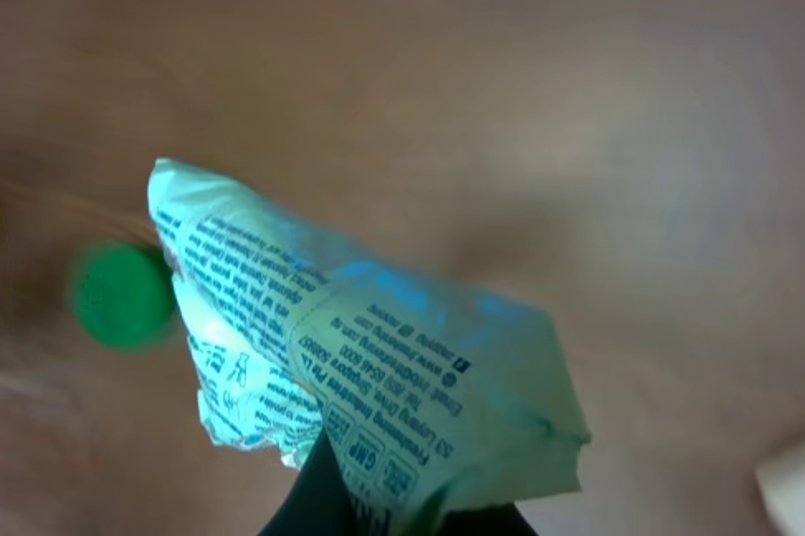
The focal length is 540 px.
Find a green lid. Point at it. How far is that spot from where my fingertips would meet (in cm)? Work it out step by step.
Where the fingertips would meet: pixel (415, 433), depth ≈ 9.5 cm
Green lid: pixel (121, 282), depth ≈ 32.9 cm
Forward = object depth - fingertip depth = 32.9 - 9.5 = 23.4 cm
Right of the fingertips ≈ -18.2 cm
Down from the fingertips ≈ -0.6 cm
Distance = √(forward² + right² + down²) = √(23.4² + (-18.2)² + (-0.6)²) = 29.7 cm
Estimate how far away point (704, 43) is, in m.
0.323
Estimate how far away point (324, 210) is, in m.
0.386
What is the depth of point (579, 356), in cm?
33.9
